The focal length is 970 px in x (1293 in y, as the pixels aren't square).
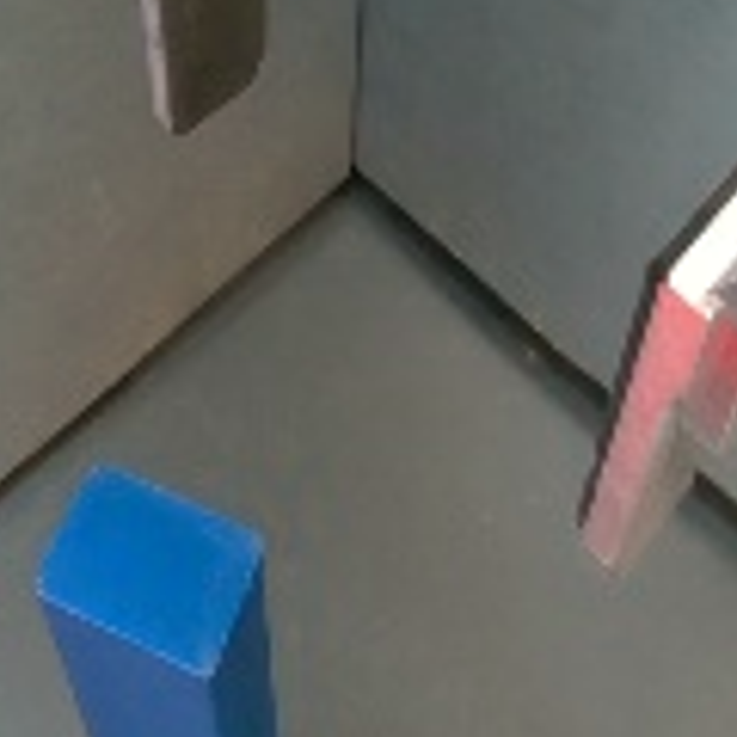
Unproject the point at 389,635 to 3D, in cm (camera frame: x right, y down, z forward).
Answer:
(0.7, 6.6, 31.6)

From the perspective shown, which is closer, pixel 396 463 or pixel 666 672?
pixel 666 672

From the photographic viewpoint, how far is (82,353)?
35.0 centimetres

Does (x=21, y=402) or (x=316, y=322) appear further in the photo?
(x=316, y=322)

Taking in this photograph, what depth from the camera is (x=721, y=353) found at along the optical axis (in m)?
0.11

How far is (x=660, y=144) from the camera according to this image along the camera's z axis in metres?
0.36

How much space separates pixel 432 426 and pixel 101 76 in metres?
0.15

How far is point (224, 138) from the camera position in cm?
38.2

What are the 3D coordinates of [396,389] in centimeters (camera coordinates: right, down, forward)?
(1.0, 0.6, 36.8)

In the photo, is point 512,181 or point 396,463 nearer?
point 396,463

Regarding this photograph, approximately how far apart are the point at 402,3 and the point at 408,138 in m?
0.04

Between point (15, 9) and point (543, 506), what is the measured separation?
22.7cm

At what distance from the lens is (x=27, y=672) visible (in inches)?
12.00

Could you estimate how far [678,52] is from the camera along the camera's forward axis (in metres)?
0.35

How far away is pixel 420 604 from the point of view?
1.055 feet

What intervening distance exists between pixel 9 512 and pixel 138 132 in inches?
4.56

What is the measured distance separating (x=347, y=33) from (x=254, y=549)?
29.1cm

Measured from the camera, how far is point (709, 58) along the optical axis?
350mm

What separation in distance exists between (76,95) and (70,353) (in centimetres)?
7.0

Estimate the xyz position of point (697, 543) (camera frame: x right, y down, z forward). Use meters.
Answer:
(0.114, 0.046, 0.337)

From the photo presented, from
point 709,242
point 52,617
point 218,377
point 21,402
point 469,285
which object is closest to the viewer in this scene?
point 709,242

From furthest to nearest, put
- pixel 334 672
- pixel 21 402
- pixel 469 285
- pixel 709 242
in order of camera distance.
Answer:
pixel 469 285
pixel 21 402
pixel 334 672
pixel 709 242

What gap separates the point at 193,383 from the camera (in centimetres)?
36.7
